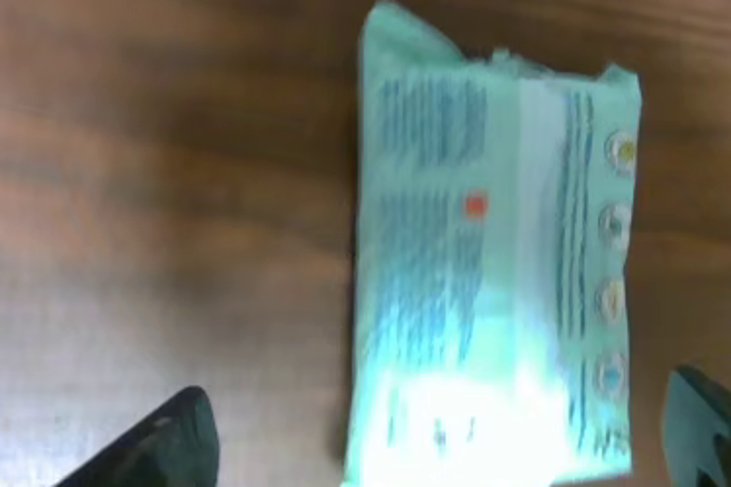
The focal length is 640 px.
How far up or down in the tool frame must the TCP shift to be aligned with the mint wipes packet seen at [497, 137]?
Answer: 2.4 cm up
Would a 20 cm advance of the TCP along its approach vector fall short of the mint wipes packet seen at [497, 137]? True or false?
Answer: false
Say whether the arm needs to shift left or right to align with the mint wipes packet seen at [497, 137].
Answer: right
